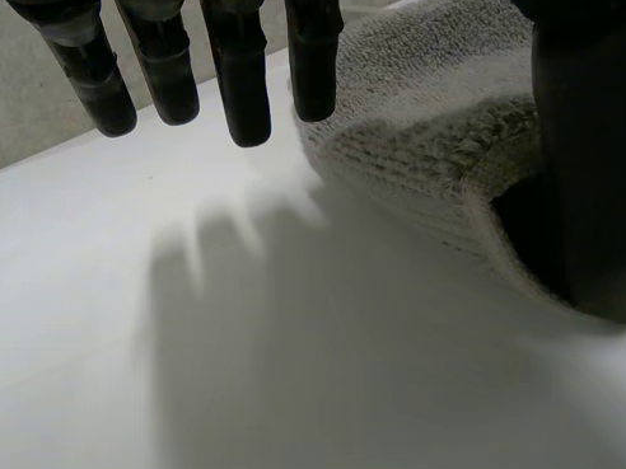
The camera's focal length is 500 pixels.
depth of pixel 32,156 Answer: 613 mm from the camera.
how far apart pixel 19,67 and pixel 66,83 Answer: Just about 50 mm.
Tell me the distance between pixel 32,156 and pixel 192,50. Answer: I'd say 233 mm.
how far away is pixel 66,83 from the camera in this shot Answer: Depth: 613 mm.
In this image, is pixel 192,50 over 500 mm away from the camera? Return a boolean. Answer: True
How far does the camera sit from pixel 19,67? Answer: Looks like 594 mm.
